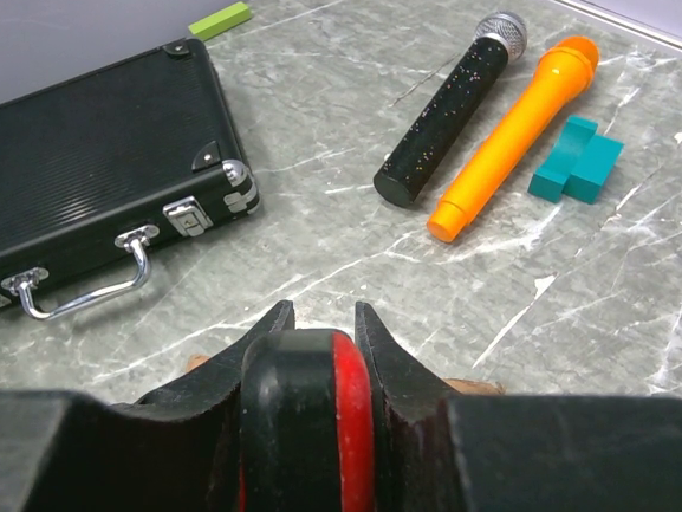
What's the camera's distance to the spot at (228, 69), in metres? 0.53
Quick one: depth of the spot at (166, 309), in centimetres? 38
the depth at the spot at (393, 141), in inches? 17
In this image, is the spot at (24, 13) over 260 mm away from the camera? yes
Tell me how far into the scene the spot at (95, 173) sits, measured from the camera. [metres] 0.39
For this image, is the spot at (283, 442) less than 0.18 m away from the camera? yes
